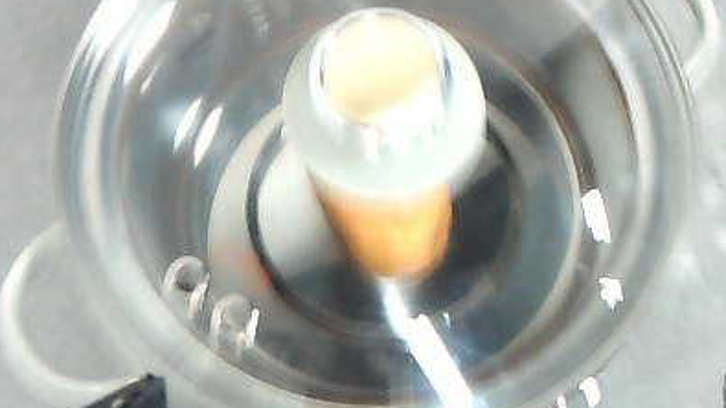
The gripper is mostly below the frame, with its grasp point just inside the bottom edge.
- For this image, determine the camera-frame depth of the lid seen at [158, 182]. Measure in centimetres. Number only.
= 34.5
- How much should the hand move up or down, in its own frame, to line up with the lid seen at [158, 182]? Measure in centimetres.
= 3.1 down
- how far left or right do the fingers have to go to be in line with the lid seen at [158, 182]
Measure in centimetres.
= 11.9 to the left
